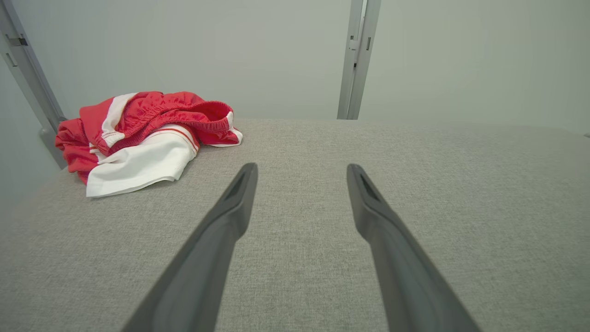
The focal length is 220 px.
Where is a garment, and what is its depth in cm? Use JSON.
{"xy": [130, 142], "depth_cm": 29.4}
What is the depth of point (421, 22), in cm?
62.7
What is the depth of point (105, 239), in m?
0.211
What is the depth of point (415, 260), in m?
0.062
